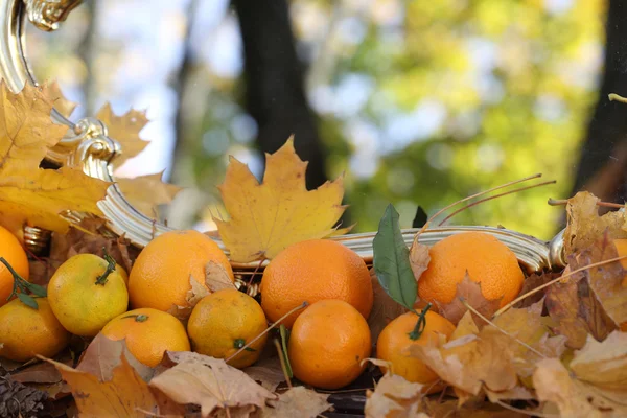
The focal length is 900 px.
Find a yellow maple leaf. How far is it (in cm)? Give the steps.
Location: (275, 207)
Edge pixels: (216, 224), (343, 186)
Apparent size = √((343 − 216)² + (224 − 186)²) = 133 px
Actual size ≈ 10.3 cm
Distance = focal length × actual size ÷ apparent size = 900 × 10.3 ÷ 133 = 69.7 cm
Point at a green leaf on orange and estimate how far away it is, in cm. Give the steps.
Location: (394, 260)
Edge pixels: (386, 208), (408, 308)
Apparent size = √((408 − 386)² + (308 − 208)²) = 102 px
Actual size ≈ 6.6 cm
Distance = focal length × actual size ÷ apparent size = 900 × 6.6 ÷ 102 = 58.2 cm
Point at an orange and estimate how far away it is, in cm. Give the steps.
Location: (315, 279)
Edge pixels: (260, 287), (368, 272)
Apparent size = √((368 − 260)² + (287 − 272)²) = 109 px
Actual size ≈ 7.4 cm
Distance = focal length × actual size ÷ apparent size = 900 × 7.4 ÷ 109 = 61.1 cm
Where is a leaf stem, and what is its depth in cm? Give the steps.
Location: (473, 196)
Edge pixels: (418, 231), (540, 173)
Apparent size = √((540 − 418)² + (231 − 173)²) = 135 px
Actual size ≈ 9.3 cm
Distance = focal length × actual size ÷ apparent size = 900 × 9.3 ÷ 135 = 62.0 cm
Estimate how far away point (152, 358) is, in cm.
57.3
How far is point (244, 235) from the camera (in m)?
0.709
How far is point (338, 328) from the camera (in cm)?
56.2
